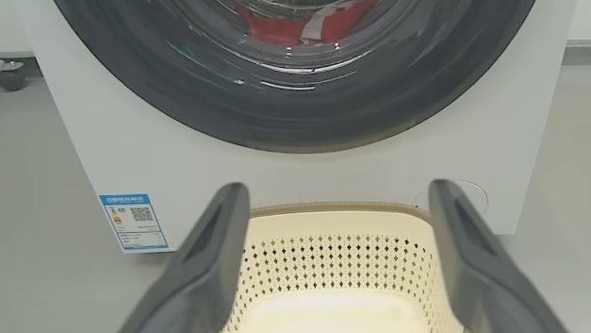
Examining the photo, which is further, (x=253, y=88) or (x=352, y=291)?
(x=352, y=291)

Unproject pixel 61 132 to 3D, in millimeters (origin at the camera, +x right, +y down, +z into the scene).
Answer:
(-464, -68, 945)

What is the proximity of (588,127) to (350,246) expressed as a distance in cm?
59.1

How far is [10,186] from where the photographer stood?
2.707 ft

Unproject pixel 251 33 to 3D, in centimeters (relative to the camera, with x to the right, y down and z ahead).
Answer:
(-4.5, -13.5, 46.4)

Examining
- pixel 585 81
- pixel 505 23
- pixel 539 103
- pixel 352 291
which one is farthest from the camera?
pixel 585 81

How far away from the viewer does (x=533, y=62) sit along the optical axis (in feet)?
1.442

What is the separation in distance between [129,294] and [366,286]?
11.83 inches

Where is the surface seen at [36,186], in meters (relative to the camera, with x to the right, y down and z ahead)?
(-0.440, 0.033, 0.818)

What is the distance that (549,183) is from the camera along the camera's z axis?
2.345ft

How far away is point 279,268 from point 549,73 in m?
0.368

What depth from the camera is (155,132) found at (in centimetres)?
51.2

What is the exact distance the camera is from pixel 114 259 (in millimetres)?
673

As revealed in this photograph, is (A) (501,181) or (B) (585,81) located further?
(B) (585,81)

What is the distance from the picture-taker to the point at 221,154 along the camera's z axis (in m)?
0.526

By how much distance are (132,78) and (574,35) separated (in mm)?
988

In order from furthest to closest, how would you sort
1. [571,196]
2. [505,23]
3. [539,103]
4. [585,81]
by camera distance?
[585,81] → [571,196] → [539,103] → [505,23]

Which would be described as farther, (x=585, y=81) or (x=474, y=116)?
(x=585, y=81)

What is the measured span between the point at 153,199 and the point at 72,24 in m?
0.232

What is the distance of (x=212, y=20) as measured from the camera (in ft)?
1.481

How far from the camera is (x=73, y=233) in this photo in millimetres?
721

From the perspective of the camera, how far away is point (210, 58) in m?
0.439

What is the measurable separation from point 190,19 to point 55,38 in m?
0.133
